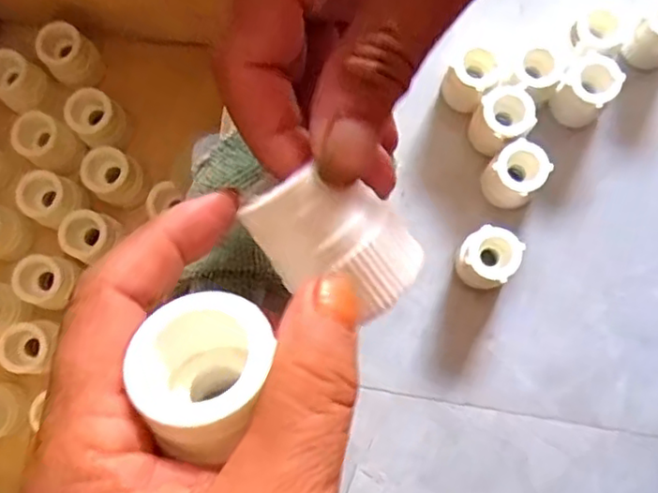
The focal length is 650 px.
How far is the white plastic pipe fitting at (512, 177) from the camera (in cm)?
46.6
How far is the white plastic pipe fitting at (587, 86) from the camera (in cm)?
47.3
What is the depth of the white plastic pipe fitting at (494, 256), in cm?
45.7
